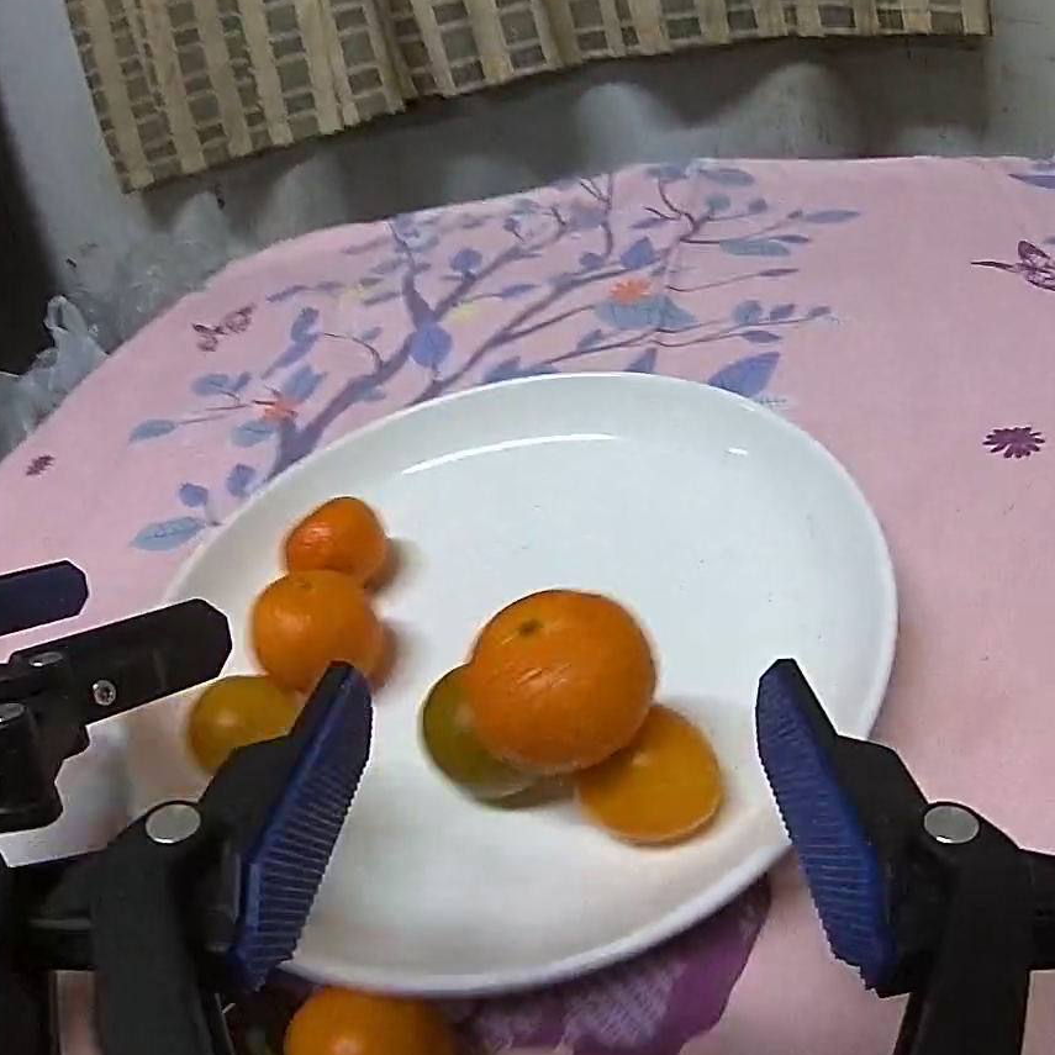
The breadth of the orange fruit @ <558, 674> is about 0.045 metres.
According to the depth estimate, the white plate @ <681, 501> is 0.286 metres from the camera.
